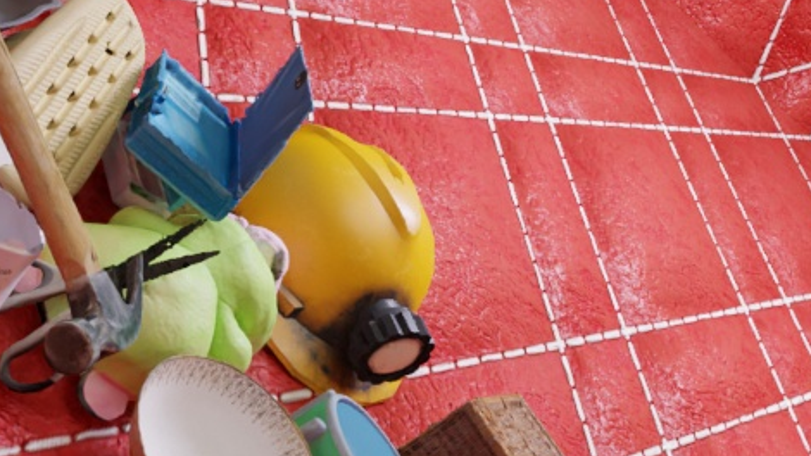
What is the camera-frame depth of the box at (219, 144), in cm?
116.9
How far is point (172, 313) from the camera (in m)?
1.028
